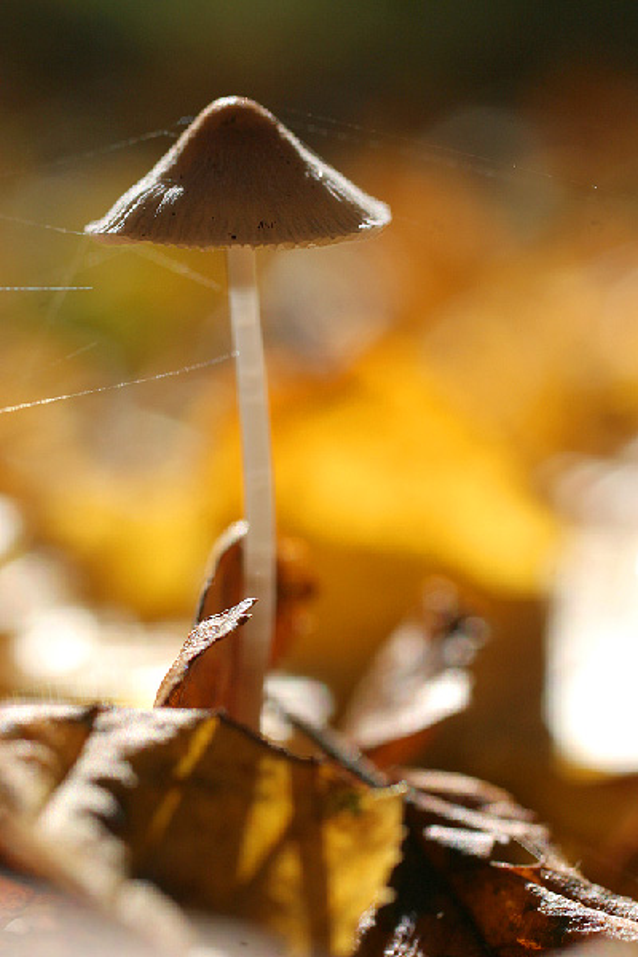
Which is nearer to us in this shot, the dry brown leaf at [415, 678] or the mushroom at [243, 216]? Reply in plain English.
The mushroom is the nearer one.

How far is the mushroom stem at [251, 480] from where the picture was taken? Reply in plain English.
It's roughly 13.3 cm from the lens.

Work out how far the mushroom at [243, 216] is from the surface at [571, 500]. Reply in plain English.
11.5 cm

